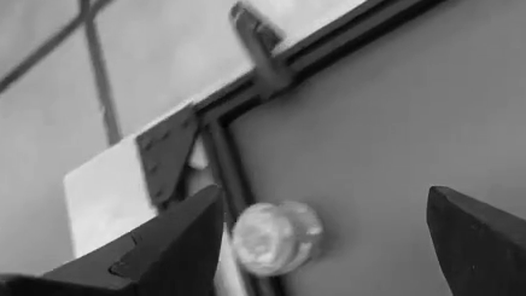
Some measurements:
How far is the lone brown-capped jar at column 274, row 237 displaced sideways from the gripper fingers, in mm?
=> 13 millimeters to the left
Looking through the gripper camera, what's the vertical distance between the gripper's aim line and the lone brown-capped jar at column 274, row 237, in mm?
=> 69 millimeters down
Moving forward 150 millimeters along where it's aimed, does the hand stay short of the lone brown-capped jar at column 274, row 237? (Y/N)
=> N
